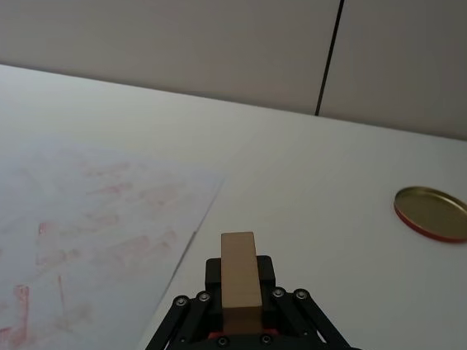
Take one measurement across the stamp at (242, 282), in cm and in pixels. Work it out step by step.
Real span ≈ 1.8 cm
Edge pixels: (221, 284), (259, 282)
Span in the image = √((259 - 221)² + (284 - 282)²) = 38 px
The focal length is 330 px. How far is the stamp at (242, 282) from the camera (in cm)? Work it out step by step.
Distance = focal length · real span / span in the image = 330 · 1.8 / 38 = 15.6 cm
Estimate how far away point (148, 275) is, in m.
0.212
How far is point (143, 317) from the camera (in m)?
0.190
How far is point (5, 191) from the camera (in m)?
0.266
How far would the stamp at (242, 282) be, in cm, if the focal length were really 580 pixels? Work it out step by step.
Distance = focal length · real span / span in the image = 580 · 1.8 / 38 = 27.5 cm
